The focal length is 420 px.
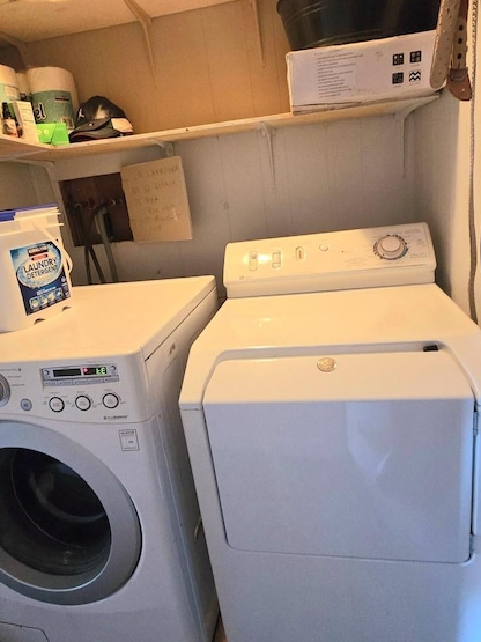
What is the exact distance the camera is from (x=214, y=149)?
1608 millimetres

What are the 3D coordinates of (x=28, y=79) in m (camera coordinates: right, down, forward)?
(-0.75, -0.85, 1.45)

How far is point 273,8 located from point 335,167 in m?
0.58

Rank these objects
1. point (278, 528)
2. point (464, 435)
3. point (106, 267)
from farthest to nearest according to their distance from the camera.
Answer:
point (106, 267)
point (278, 528)
point (464, 435)

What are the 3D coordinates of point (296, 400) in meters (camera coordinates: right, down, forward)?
(0.11, 0.16, 0.84)

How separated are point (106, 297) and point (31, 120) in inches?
24.5

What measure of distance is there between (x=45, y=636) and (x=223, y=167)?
5.29ft

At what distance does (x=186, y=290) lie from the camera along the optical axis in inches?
52.4

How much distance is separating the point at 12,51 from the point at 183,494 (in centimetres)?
173

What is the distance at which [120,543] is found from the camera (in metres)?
0.99

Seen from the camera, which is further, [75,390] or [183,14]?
[183,14]

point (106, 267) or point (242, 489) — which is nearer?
point (242, 489)

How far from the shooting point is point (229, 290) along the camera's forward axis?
141 centimetres

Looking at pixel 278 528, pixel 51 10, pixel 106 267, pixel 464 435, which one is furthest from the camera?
pixel 106 267

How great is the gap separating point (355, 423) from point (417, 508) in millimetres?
232

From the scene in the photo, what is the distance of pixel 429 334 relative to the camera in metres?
0.91

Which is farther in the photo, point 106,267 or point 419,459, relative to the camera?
point 106,267

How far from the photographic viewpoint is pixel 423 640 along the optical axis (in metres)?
1.00

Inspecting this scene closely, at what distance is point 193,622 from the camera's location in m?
1.10

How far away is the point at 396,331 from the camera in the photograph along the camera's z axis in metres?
0.95

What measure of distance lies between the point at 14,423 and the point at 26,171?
1.20 metres

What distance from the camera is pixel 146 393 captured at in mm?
898

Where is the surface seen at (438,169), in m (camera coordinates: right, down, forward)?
(0.60, -0.46, 1.27)
